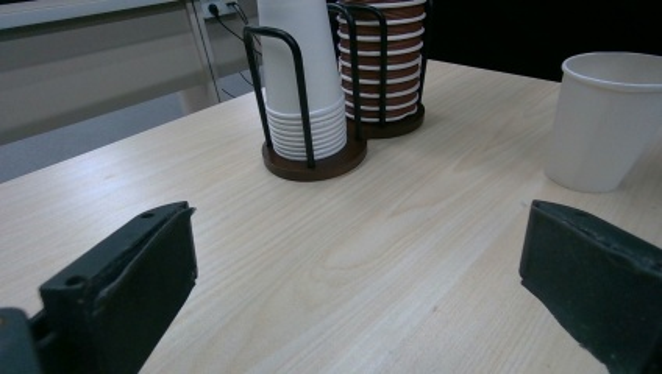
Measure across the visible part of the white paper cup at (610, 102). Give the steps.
Physical size ≈ 10.8 cm
Edge pixels: (595, 190), (619, 52)
Size in the image = √((619 − 595)² + (190 − 52)²) = 140 px
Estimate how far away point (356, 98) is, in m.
0.317
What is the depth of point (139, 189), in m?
0.319
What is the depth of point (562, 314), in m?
0.076
